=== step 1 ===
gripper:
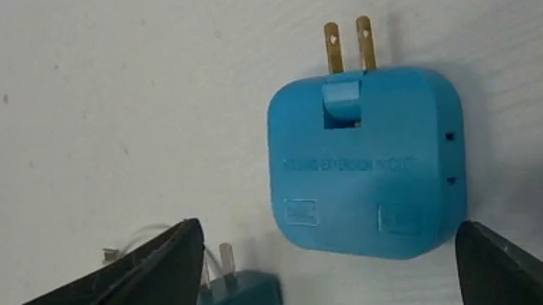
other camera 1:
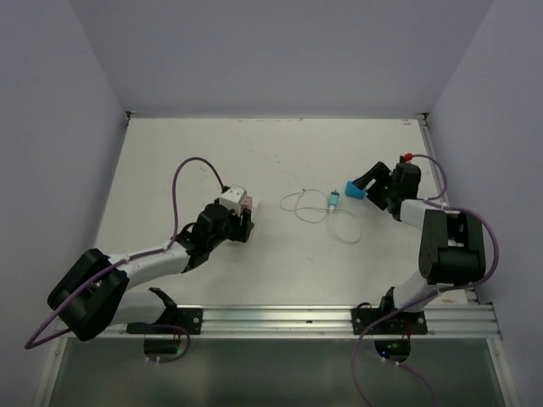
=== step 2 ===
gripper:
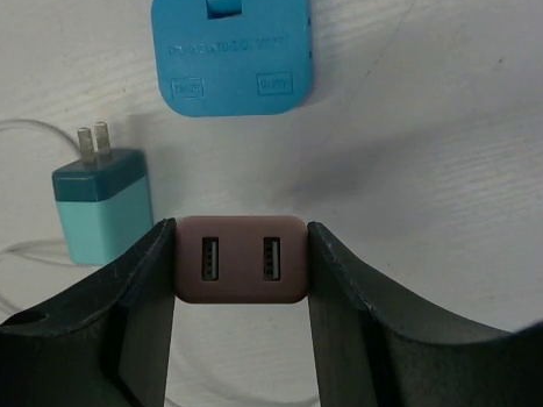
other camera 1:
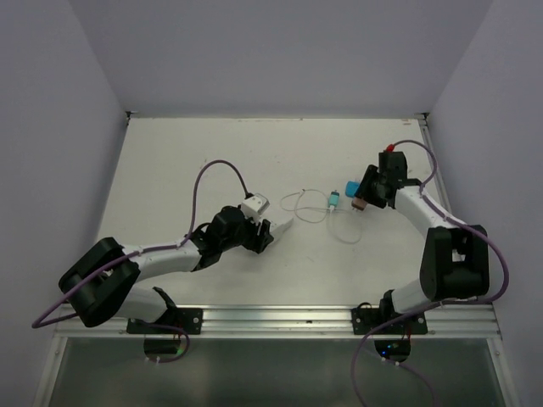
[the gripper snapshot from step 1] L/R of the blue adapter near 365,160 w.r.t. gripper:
Right
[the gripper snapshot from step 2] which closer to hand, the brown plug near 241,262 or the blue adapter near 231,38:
The brown plug
